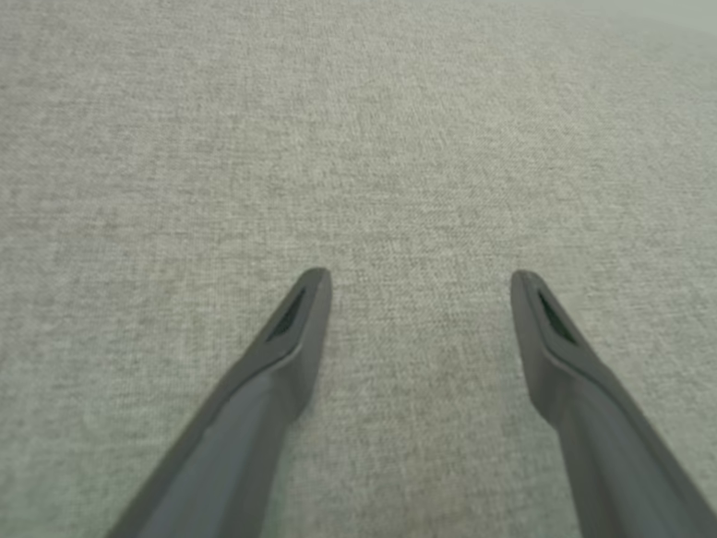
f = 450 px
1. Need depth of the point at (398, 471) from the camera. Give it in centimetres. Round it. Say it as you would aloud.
nine centimetres
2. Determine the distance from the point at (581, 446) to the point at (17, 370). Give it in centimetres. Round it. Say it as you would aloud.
ten centimetres
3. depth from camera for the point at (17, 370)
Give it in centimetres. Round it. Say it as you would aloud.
nine centimetres
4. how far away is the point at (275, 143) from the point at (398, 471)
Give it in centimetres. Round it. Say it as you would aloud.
ten centimetres
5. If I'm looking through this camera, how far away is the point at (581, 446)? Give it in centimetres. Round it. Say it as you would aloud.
six centimetres
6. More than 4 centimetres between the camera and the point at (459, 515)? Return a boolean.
true
